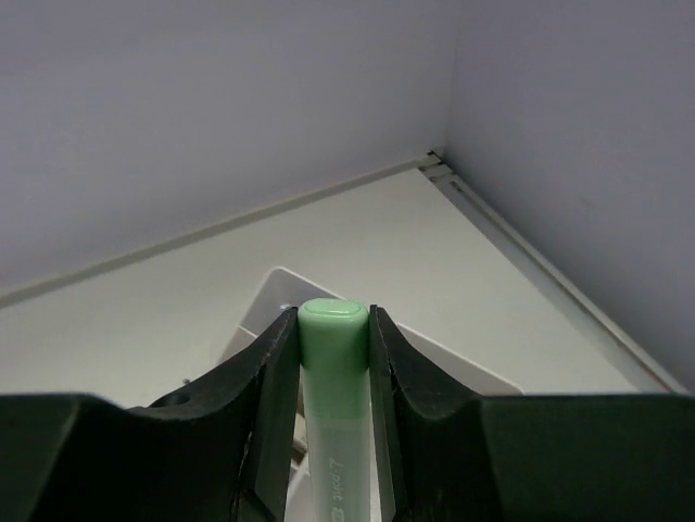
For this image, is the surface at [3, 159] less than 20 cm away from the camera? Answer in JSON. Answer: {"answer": false}
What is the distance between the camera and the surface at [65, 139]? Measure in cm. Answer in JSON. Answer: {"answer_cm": 42}
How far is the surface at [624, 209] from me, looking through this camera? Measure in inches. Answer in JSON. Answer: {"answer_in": 16}
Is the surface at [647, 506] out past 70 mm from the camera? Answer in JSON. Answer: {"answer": false}
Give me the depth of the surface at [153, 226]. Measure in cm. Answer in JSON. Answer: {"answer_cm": 53}
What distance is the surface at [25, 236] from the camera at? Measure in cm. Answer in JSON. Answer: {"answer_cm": 47}
